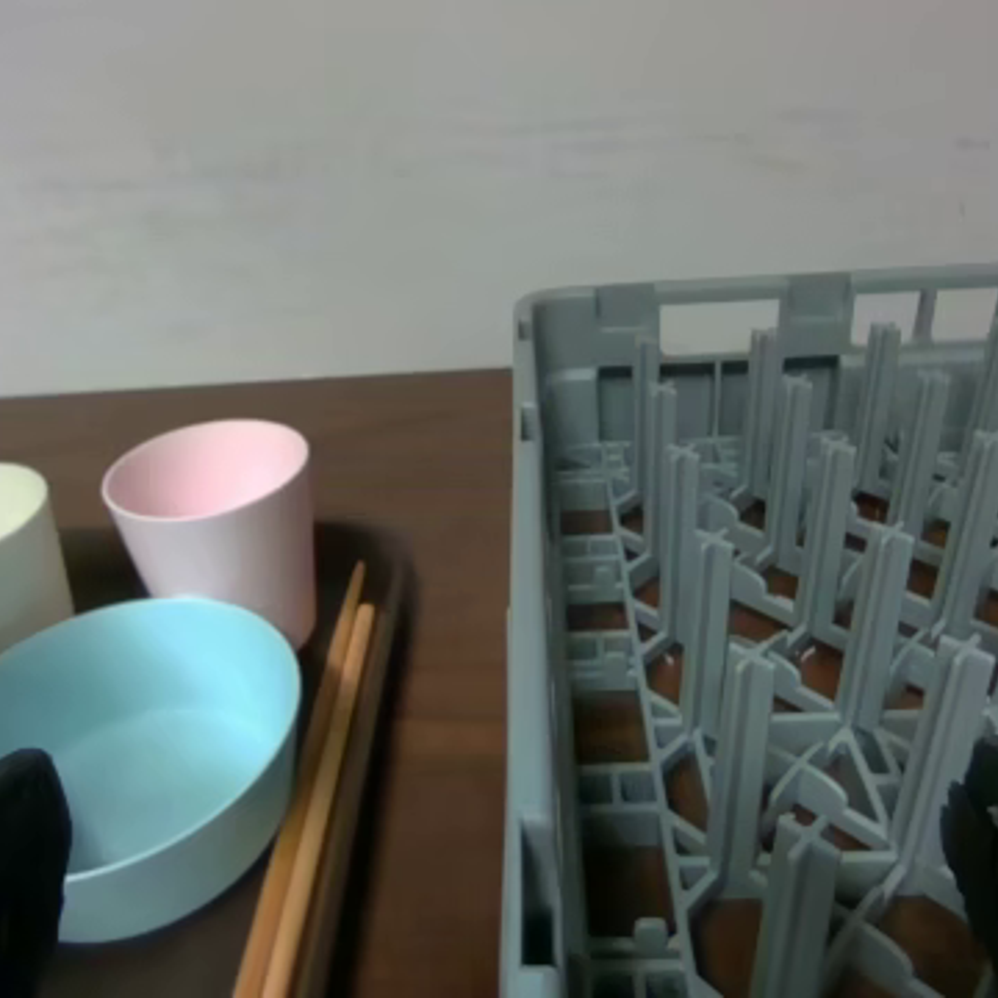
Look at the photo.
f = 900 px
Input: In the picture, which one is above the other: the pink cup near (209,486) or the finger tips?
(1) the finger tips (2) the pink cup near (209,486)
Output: 2
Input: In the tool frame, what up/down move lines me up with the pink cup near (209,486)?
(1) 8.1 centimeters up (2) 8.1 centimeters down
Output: 2
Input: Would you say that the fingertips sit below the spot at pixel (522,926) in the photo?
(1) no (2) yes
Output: 1
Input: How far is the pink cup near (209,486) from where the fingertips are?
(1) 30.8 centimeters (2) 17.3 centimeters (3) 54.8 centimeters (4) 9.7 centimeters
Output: 1
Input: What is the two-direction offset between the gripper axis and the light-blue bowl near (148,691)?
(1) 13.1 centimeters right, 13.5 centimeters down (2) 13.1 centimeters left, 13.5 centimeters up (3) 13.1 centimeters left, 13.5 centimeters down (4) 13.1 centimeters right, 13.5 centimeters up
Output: 3
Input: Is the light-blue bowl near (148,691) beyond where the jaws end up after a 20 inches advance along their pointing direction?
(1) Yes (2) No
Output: 2
